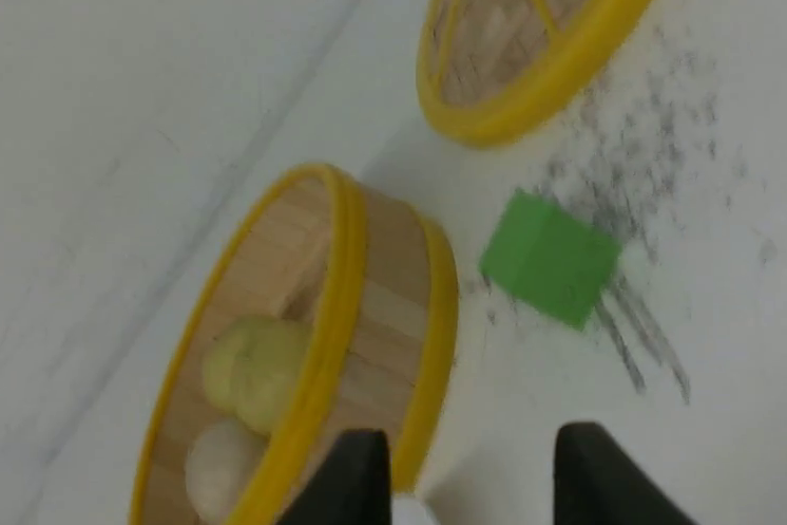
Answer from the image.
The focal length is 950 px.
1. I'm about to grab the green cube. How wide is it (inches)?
1.8 in.
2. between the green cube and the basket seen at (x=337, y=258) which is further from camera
The basket.
